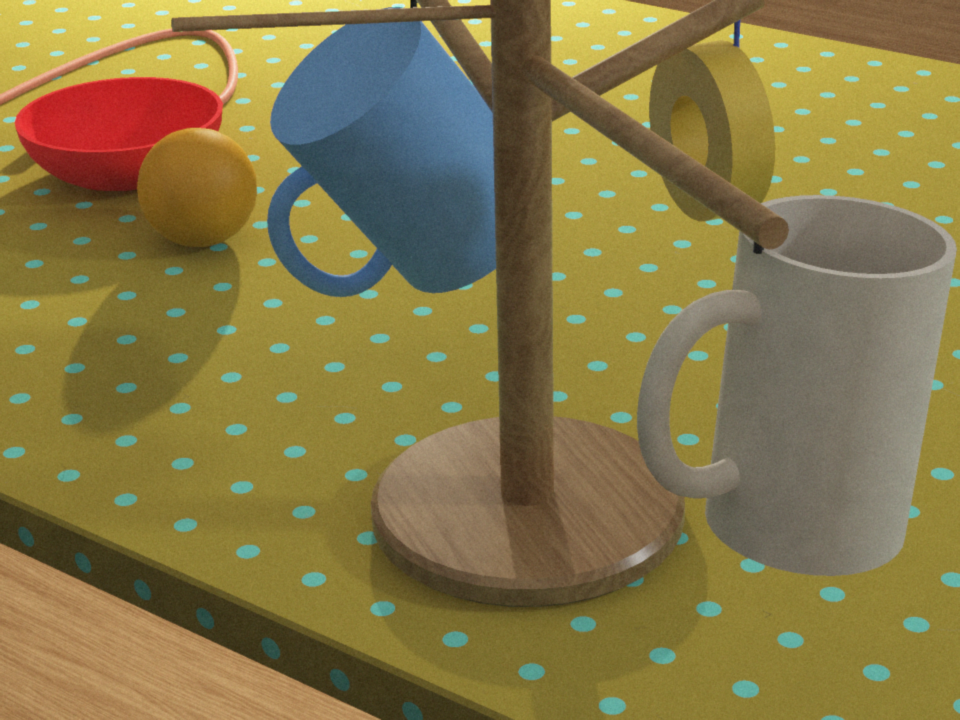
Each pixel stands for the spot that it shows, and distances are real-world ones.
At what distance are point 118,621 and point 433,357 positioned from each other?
1.381 metres

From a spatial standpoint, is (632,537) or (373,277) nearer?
(632,537)

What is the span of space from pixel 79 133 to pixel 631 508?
54.3cm

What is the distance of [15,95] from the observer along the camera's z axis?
1.272 metres

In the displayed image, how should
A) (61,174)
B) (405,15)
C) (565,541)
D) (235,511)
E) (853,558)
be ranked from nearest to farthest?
(853,558) → (405,15) → (565,541) → (235,511) → (61,174)

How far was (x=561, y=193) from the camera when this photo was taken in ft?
3.642

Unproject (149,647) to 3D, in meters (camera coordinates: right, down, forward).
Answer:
(-0.386, 0.335, 2.171)

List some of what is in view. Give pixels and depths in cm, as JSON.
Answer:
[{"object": "ball", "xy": [197, 187], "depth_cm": 101.3}]

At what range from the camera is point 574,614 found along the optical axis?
29.28 inches

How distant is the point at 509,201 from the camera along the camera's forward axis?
2.370 ft

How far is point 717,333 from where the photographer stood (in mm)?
950

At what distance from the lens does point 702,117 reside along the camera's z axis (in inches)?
30.28

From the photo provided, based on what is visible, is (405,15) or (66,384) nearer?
(405,15)

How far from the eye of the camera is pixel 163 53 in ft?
4.423

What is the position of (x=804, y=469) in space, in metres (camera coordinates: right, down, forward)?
(0.100, 0.034, 0.574)

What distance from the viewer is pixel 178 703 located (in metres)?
2.080

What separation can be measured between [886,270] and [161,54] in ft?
2.785

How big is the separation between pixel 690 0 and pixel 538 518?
3594 mm
